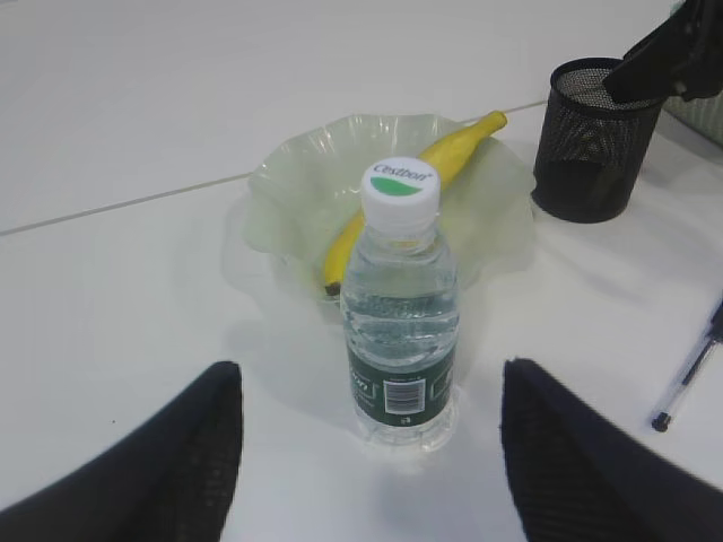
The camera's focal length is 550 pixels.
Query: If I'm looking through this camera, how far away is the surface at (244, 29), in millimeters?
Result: Estimated at 759 millimeters.
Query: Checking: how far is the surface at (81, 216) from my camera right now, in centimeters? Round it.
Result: Close to 49 centimeters.
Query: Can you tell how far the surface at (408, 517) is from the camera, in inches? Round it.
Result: Maybe 12 inches.
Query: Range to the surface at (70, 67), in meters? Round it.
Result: I'd estimate 0.70 meters.
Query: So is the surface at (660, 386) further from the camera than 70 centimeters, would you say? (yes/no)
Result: No
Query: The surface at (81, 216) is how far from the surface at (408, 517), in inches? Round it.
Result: Roughly 15 inches.
